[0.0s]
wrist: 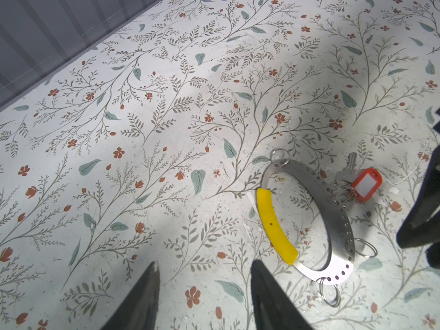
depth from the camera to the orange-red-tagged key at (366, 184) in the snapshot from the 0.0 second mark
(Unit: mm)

around 233 millimeters

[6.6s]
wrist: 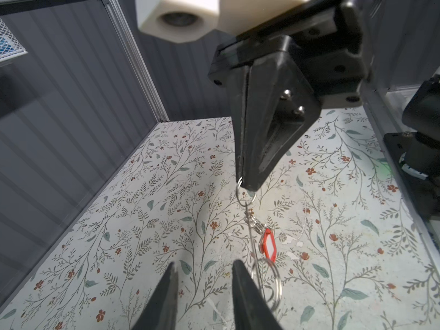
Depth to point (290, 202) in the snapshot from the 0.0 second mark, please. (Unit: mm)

around 232 millimeters

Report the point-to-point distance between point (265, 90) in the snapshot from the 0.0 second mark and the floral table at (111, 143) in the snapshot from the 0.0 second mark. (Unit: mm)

around 253 millimeters

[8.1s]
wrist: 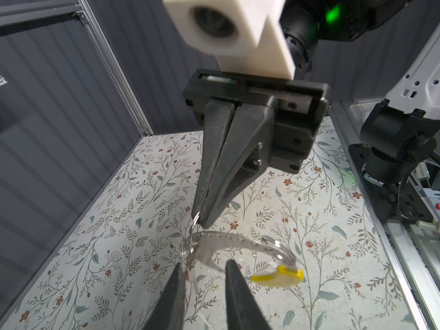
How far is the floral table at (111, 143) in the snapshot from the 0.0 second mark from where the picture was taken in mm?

around 267 millimeters

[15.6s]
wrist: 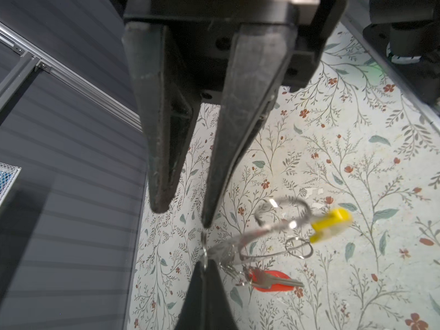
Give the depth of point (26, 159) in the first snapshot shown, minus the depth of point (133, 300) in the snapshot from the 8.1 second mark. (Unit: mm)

-79 millimeters

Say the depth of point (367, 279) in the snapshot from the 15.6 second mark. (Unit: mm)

around 262 millimeters

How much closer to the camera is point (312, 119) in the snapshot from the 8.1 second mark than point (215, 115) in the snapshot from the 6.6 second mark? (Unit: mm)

653 millimeters

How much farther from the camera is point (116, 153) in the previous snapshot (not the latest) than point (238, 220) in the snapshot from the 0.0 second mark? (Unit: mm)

478 millimeters

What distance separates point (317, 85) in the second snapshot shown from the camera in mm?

around 137 millimeters

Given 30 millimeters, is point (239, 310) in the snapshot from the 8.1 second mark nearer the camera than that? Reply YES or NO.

NO

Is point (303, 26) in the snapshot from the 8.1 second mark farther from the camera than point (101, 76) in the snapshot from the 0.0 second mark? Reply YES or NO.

NO

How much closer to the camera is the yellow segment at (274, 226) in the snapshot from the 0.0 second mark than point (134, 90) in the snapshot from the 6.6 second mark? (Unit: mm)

492 millimeters

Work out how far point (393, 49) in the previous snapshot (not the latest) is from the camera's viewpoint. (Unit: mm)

around 534 millimeters

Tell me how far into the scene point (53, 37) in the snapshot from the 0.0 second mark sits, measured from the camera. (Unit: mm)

around 340 millimeters

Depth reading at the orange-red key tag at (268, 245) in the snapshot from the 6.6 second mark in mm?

around 329 millimeters

